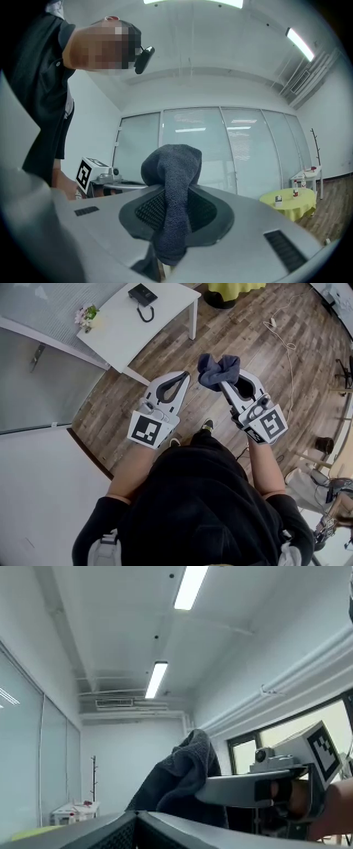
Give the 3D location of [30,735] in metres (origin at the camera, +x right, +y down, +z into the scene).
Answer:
(-1.501, 0.250, 1.291)

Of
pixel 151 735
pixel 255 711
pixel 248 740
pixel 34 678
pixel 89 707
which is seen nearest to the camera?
pixel 34 678

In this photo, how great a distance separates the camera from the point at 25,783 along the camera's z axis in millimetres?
1061

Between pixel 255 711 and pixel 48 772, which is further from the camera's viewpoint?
pixel 255 711

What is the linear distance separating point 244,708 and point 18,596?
123.11 inches

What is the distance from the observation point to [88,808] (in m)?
1.765

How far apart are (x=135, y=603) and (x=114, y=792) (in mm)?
3461

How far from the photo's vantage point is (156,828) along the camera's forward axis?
7.5cm

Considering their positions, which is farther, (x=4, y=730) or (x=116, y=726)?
(x=116, y=726)

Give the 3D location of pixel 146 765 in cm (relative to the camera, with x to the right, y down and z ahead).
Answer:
(-64.1, 131.7, 356.3)

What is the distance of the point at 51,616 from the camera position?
6.065 ft

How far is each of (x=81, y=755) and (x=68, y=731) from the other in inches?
36.03

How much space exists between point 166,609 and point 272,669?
5.471 feet

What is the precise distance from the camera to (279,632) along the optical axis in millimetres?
2132

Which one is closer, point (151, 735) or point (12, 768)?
point (12, 768)

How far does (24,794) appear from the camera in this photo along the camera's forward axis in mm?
1007

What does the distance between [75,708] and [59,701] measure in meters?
0.835

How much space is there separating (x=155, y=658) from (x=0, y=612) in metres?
2.434

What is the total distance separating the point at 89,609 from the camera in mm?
1954

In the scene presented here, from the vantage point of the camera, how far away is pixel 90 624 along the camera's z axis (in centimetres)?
216.2

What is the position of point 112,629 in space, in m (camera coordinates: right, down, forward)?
(-0.922, -1.231, 2.350)

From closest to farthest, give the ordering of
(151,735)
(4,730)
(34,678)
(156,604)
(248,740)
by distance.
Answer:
(4,730) → (34,678) → (156,604) → (248,740) → (151,735)

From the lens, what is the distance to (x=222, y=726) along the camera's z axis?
10.462ft
